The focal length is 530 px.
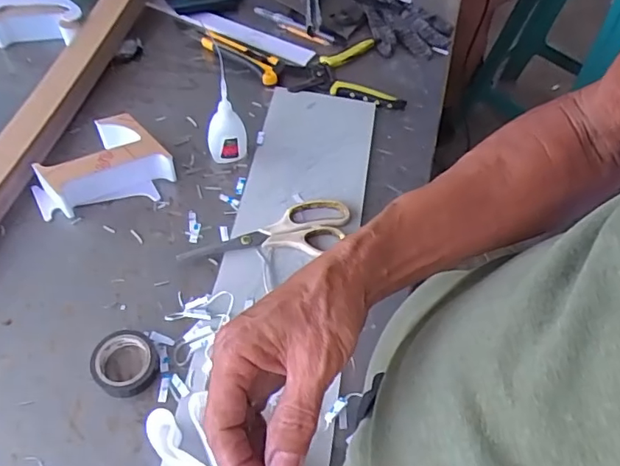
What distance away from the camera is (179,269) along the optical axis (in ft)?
1.796

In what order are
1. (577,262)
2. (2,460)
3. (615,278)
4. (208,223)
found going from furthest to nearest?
(208,223) → (2,460) → (577,262) → (615,278)

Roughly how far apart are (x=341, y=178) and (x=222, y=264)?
0.597 feet

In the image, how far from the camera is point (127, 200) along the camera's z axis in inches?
23.29

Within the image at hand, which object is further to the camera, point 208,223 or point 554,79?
point 554,79

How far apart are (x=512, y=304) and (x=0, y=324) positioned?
460 millimetres

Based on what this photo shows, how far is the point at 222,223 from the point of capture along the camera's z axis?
0.587 m

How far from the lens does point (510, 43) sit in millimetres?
1713

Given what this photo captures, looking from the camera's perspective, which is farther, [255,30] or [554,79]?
[554,79]

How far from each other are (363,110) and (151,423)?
474 millimetres

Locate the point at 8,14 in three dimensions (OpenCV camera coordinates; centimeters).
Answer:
(-39.3, -28.4, 68.1)

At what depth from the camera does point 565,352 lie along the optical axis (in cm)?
24.5

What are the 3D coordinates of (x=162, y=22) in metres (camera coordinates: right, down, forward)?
(-0.216, -0.308, 0.769)

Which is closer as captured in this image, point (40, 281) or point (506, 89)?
point (40, 281)

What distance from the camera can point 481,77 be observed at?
1637 mm

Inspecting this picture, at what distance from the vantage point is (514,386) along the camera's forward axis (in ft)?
0.833

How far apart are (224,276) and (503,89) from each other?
5.812 feet

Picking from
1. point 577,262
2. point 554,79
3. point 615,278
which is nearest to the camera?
point 615,278

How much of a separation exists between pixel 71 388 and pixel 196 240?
0.620ft

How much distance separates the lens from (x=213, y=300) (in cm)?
51.3

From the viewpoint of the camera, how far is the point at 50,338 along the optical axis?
496 millimetres

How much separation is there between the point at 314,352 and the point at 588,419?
12.9cm

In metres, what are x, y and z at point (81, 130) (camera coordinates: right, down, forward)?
(-0.281, -0.126, 0.644)
